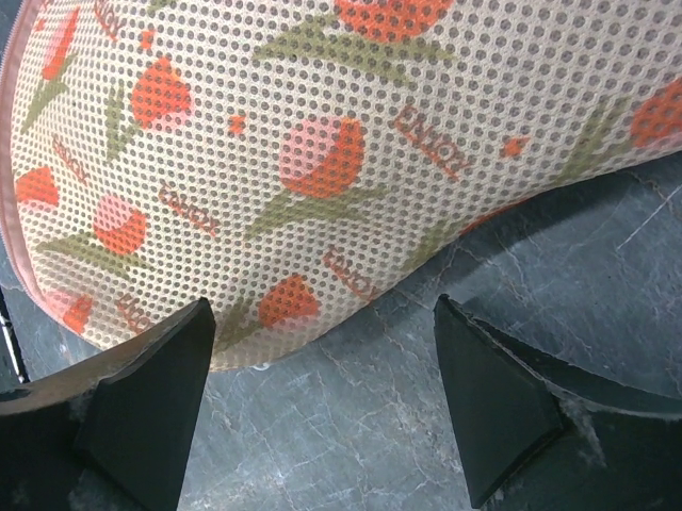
What depth would a depth sensor at the camera report for the bag near <358, 138>?
A) 5.7 centimetres
B) 12.1 centimetres
Answer: B)
From the camera, how far is pixel <326, 326>?
A) 14.8 centimetres
B) 7.4 centimetres
C) 3.7 centimetres
D) 29.6 centimetres
Answer: A)
Which is closest to the camera between pixel <359, 397> and pixel <670, 201>?
A) pixel <670, 201>
B) pixel <359, 397>
Answer: A)
